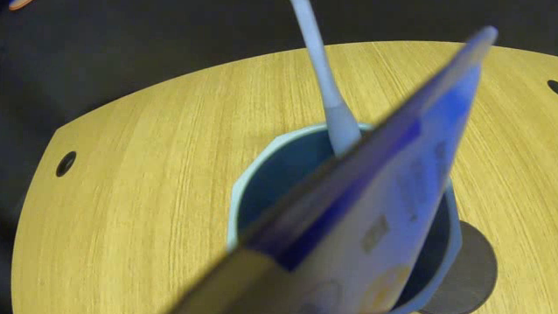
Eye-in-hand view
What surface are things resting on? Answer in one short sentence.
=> They are on a light wood-grain tabletop.
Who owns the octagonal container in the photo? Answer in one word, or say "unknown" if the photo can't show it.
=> Unknown
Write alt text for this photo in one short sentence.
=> A blurry blue and white item is close to the camera, above a pale blue container with a light-coloured stick in it.
Is the wooden desktop at column 134, row 236 farther from the camera than the light blue cup at column 261, row 187, or is it the other way around?
=> The wooden desktop, by depth.
How much distance separates the camera from the spot at column 145, row 297?
=> Estimated at 11.2 inches.
what is distance of the spot at column 548, row 304 to the camera
=> Looks like 6.1 inches.
